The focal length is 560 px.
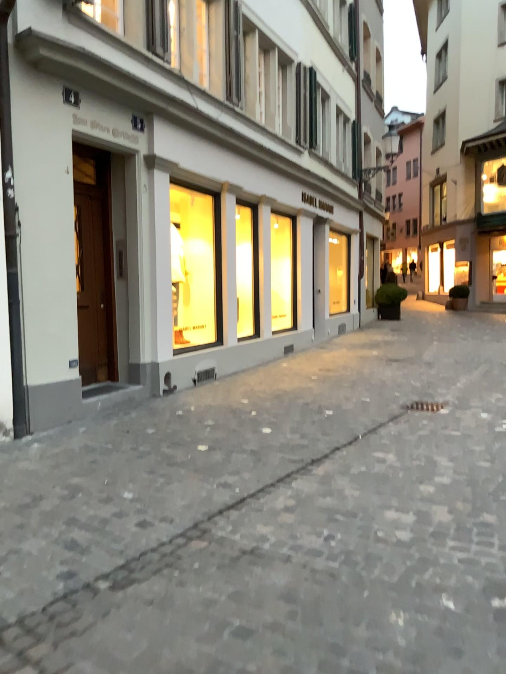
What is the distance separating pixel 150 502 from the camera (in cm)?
339

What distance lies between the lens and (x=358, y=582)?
243cm

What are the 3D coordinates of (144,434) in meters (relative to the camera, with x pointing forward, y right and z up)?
(4.83, -0.93, -0.91)

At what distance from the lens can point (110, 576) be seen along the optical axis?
2.56 metres

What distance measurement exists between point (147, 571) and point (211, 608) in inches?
18.1

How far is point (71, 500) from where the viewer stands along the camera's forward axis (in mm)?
3434

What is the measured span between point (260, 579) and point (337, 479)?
1368mm

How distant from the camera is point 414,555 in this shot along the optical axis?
2.65 metres

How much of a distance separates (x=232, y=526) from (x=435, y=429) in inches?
99.0

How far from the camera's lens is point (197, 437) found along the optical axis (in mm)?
4785

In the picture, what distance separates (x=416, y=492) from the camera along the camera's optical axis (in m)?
3.45

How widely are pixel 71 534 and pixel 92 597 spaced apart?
25.9 inches

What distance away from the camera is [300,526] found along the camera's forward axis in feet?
9.91

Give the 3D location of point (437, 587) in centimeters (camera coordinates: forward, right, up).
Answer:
(237, 79, -110)

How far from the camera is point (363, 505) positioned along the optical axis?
3277 millimetres

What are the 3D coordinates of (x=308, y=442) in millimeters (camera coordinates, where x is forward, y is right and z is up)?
(4648, 471, -942)
